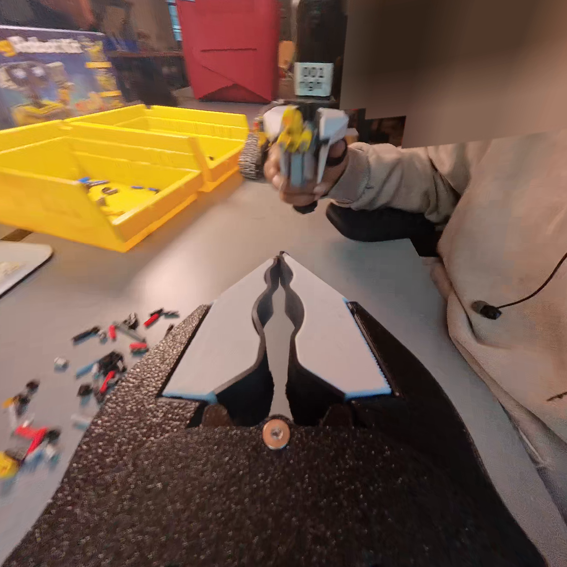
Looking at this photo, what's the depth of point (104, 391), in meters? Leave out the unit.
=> 0.196
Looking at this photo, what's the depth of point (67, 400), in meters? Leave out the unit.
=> 0.193
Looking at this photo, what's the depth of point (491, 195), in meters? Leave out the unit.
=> 0.238
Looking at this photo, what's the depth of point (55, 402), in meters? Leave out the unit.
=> 0.192
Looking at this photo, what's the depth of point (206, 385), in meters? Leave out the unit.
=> 0.066
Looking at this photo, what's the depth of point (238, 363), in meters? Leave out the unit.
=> 0.072
